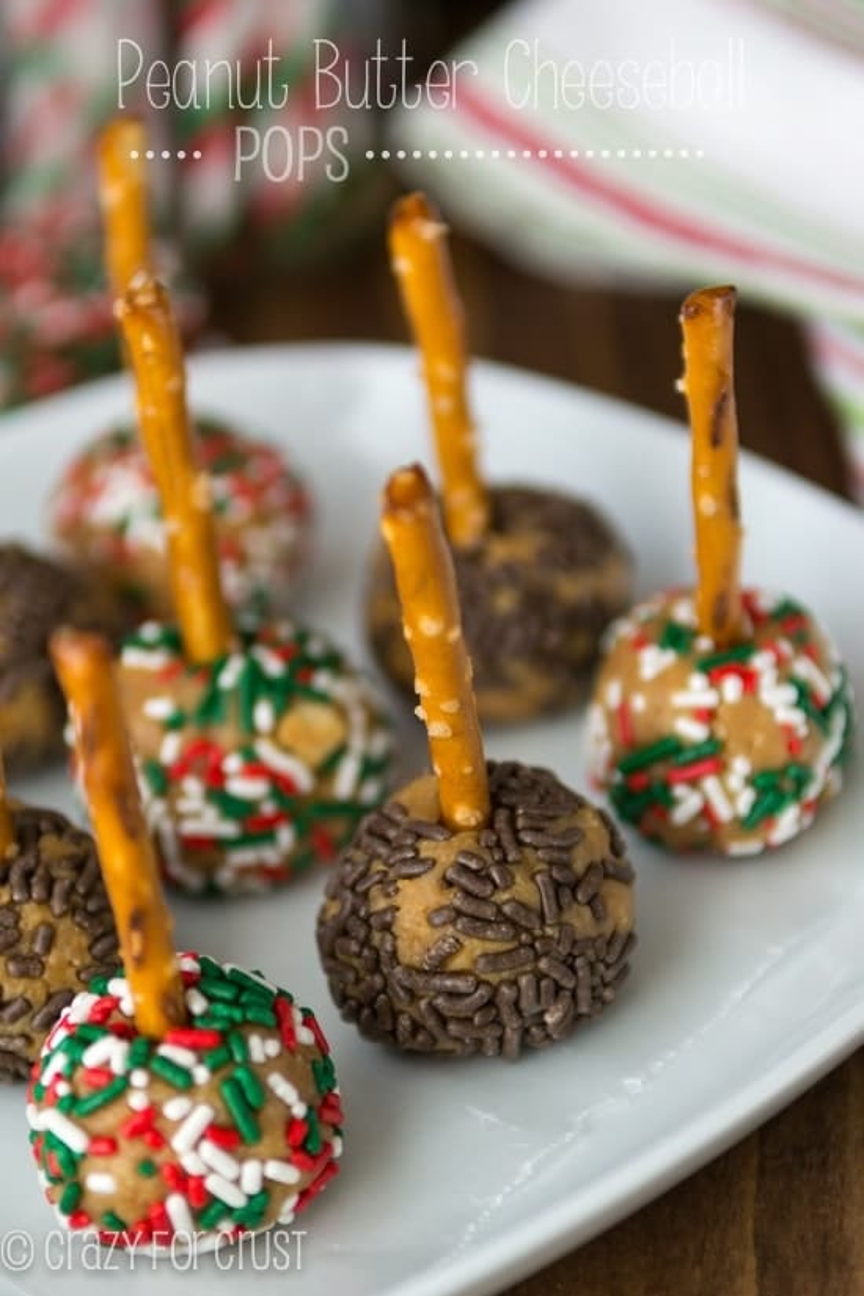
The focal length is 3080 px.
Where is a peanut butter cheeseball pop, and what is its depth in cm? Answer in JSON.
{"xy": [168, 1047], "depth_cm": 33.0}
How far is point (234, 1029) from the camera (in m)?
0.332
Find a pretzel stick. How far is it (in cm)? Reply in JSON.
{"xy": [120, 830], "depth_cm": 31.7}
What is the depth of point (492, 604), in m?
0.402
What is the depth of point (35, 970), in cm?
35.0
